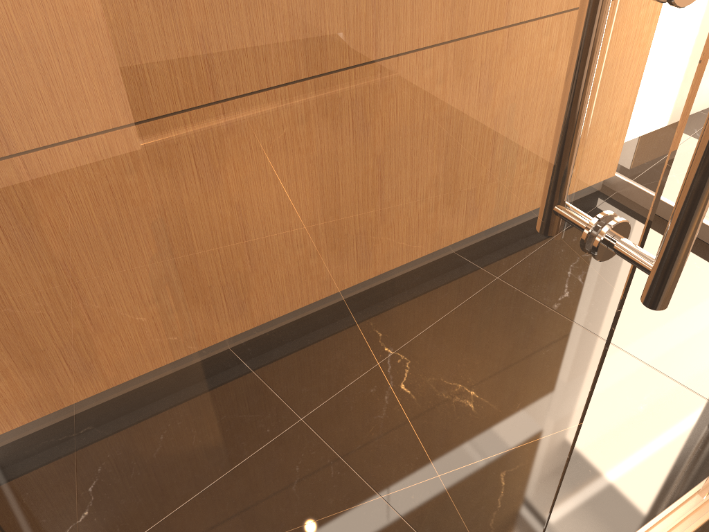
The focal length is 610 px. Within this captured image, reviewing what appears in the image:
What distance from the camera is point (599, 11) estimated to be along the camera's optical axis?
424 millimetres

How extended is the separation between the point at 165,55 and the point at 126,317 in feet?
0.50

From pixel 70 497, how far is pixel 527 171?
40 centimetres

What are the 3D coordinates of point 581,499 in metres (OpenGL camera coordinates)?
(0.64, -0.66, -1.72)

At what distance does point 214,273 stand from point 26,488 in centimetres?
18

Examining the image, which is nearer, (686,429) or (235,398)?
(235,398)

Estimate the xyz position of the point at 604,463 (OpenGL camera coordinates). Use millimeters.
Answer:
(736, -583, -1810)

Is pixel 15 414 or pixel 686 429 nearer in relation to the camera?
pixel 15 414

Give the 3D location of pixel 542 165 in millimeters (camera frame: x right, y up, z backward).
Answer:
(148, 79, -484)

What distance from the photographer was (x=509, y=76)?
0.41m

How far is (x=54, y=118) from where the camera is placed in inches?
10.8

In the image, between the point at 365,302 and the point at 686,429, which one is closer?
the point at 365,302

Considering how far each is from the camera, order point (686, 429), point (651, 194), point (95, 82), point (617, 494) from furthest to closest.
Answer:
point (686, 429), point (617, 494), point (651, 194), point (95, 82)

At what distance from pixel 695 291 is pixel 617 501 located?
1033 millimetres

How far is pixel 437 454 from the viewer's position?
2.18 feet

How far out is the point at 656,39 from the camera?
0.47 m

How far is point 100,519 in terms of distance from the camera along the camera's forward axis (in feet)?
1.43

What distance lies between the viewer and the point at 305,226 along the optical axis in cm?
39

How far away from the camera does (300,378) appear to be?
0.47 meters

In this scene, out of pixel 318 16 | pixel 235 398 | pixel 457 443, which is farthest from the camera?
pixel 457 443

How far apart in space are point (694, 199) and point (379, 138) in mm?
286

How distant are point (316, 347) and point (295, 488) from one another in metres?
0.17

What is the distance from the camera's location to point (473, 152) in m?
0.43
